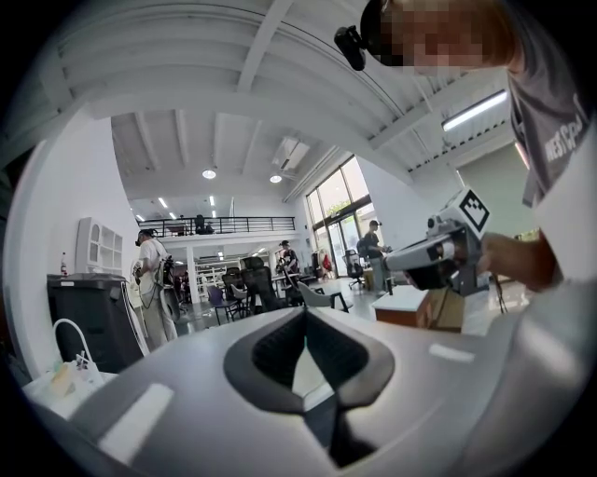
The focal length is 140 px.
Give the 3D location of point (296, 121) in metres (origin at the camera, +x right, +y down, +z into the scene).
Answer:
(-0.066, -1.203, 1.197)

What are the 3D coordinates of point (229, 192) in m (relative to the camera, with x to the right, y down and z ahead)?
(-3.667, -2.291, 6.348)

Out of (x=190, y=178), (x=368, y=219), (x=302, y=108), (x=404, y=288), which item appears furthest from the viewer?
(x=190, y=178)

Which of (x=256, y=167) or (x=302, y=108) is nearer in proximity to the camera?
(x=302, y=108)

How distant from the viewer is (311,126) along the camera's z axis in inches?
50.49

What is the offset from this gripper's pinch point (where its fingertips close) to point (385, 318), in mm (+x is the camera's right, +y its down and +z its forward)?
(732, 662, 933)

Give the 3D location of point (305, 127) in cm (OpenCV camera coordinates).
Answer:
(3.1, -119.4, 127.3)

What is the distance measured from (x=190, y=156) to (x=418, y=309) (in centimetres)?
794.6

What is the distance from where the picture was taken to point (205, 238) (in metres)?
5.20

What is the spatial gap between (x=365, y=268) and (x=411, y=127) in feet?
11.55

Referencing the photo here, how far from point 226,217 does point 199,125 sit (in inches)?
155.73

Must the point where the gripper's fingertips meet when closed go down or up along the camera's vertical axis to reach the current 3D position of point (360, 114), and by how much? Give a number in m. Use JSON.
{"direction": "up", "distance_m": 1.630}

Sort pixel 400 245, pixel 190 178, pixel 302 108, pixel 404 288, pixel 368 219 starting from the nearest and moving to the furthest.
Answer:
pixel 302 108, pixel 404 288, pixel 400 245, pixel 368 219, pixel 190 178

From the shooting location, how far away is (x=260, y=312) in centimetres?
173.0

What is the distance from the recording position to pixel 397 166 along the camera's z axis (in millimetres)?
2373

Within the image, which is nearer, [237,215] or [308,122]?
[308,122]

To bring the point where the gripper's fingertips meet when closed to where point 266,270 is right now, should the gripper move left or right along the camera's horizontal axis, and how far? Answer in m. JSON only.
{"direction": "left", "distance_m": 0.477}

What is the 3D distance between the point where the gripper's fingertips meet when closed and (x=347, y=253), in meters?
3.86

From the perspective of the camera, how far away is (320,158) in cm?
488.9

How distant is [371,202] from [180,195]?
809.4 centimetres

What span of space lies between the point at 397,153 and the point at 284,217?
5.93 m

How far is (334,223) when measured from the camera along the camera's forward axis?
224.72 inches

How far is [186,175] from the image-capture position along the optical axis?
5101 millimetres

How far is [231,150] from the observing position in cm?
496.6

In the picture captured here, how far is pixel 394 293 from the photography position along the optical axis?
127.6cm

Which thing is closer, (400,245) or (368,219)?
(400,245)

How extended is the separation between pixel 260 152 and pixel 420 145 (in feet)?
18.59
